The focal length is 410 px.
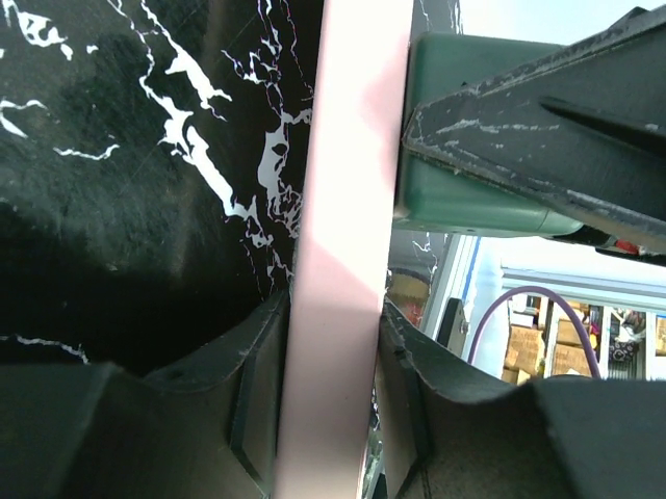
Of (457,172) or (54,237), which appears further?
(457,172)

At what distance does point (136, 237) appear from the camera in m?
0.10

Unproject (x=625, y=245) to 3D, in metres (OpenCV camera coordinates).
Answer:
(0.098, -0.003, 0.135)

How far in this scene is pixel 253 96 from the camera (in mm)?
130

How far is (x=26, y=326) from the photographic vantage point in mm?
81

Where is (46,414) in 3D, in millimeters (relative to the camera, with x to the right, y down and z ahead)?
(-23, 13, 31)

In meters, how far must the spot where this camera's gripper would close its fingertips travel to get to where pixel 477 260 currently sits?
0.35

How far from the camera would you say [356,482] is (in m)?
0.12

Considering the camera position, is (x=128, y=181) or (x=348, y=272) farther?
(x=348, y=272)

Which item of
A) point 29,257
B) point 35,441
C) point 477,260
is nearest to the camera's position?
point 35,441

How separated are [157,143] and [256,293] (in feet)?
0.20

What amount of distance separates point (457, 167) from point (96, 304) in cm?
10.0

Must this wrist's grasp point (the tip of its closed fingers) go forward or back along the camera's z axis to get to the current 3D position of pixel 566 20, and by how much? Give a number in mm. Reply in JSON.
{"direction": "forward", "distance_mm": 194}

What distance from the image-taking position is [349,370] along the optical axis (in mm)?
121

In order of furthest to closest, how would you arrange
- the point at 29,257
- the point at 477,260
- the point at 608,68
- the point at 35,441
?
the point at 477,260, the point at 608,68, the point at 29,257, the point at 35,441

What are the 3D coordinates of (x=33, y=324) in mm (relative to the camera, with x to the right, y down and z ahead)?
(-62, 15, 83)

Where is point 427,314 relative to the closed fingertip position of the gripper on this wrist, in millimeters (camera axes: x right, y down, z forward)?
(84, 35, 209)

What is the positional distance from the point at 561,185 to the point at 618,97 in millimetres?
27

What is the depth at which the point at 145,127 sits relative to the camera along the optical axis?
0.325 ft

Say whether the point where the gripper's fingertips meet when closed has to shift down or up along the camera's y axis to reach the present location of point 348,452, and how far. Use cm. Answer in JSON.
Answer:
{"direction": "down", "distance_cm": 4.0}

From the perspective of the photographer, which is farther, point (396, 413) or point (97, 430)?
point (396, 413)

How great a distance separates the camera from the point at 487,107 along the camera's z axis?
11.4cm

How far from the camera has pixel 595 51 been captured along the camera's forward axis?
10.8cm

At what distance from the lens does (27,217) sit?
0.08 metres

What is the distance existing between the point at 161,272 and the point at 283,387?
1.91 inches

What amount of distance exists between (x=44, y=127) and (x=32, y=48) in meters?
0.01

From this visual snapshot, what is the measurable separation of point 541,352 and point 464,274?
3.79m
